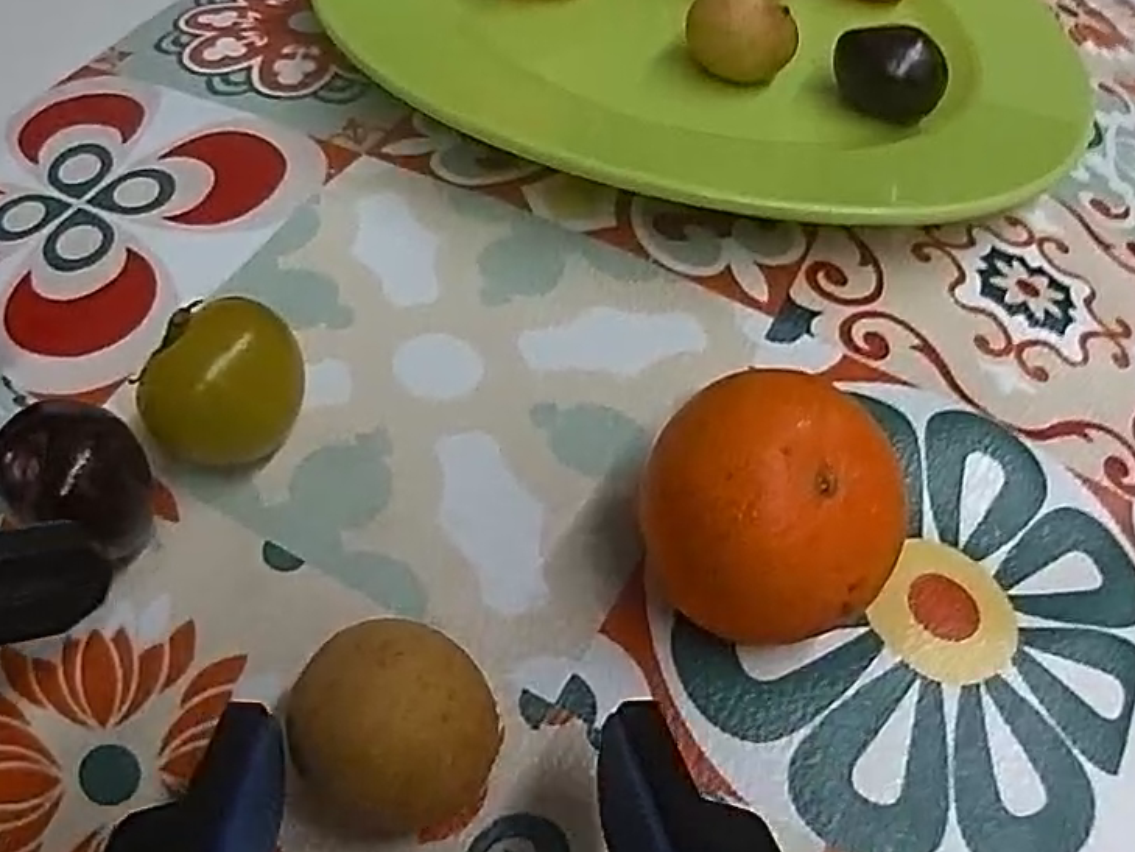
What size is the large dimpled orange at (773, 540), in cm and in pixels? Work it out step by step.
Physical size ≈ 3.9 cm
Endpoints: (773, 369), (773, 647)
Size in the image = 647 - 369 = 278 px
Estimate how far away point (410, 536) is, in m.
0.155
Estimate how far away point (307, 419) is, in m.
0.169
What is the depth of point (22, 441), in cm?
13.9
